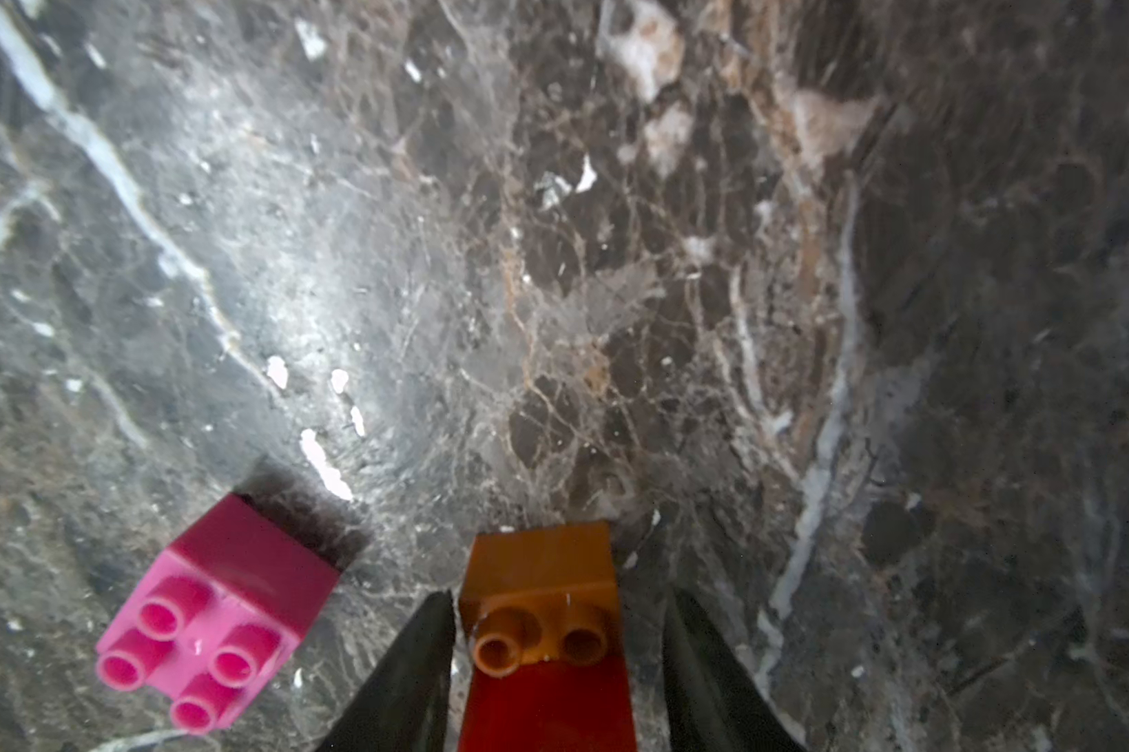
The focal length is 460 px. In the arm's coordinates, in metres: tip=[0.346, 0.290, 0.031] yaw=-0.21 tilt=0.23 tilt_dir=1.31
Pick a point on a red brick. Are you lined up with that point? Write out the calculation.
Red brick: at (545, 704)
Spot straight below the gripper: (552, 614)
Gap right in the image ≈ -0.001 m
Gap up in the image ≈ -0.008 m
Image right, in the arm's axes = (cos(yaw), sin(yaw)) = (cos(-0.21), sin(-0.21)) = (0.978, -0.208)
Image up, in the arm's axes = (-sin(yaw), cos(yaw)) = (0.208, 0.978)
Move = gap right · image right + gap up · image up = -0.001 · (0.978, -0.208) + (-0.008) · (0.208, 0.978) = (-0.003, -0.008) m
Target = tip + move = (0.346, 0.290) + (-0.003, -0.008) = (0.343, 0.282) m
Distance to move = √((-0.003)² + (-0.008)²) = 0.009 m
Lined up (within 0.02 m)? 0.009 < 0.02, so yes
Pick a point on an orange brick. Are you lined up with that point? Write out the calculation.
Orange brick: at (540, 570)
Spot straight below the gripper: (552, 614)
Gap right in the image ≈ -0.003 m
Gap up in the image ≈ 0.008 m
Image right, in the arm's axes = (cos(yaw), sin(yaw)) = (cos(-0.21), sin(-0.21)) = (0.978, -0.208)
Image up, in the arm's axes = (-sin(yaw), cos(yaw)) = (0.208, 0.978)
Move = gap right · image right + gap up · image up = -0.003 · (0.978, -0.208) + 0.008 · (0.208, 0.978) = (-0.001, 0.008) m
Target = tip + move = (0.346, 0.290) + (-0.001, 0.008) = (0.345, 0.298) m
Distance to move = √((-0.001)² + 0.008²) = 0.008 m
Lined up (within 0.02 m)? 0.008 < 0.02, so yes
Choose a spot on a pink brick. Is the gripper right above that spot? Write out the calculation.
Pink brick: at (216, 618)
Spot straight below the gripper: (552, 614)
Gap right in the image ≈ -0.067 m
Gap up in the image ≈ 0.000 m
Image right, in the arm's axes = (cos(yaw), sin(yaw)) = (cos(-0.21), sin(-0.21)) = (0.978, -0.208)
Image up, in the arm's axes = (-sin(yaw), cos(yaw)) = (0.208, 0.978)
Move = gap right · image right + gap up · image up = -0.067 · (0.978, -0.208) + 0.000 · (0.208, 0.978) = (-0.066, 0.014) m
Target = tip + move = (0.346, 0.290) + (-0.066, 0.014) = (0.280, 0.304) m
Distance to move = √((-0.066)² + 0.014²) = 0.067 m
Lined up (within 0.02 m)? 0.067 ≥ 0.02, so no
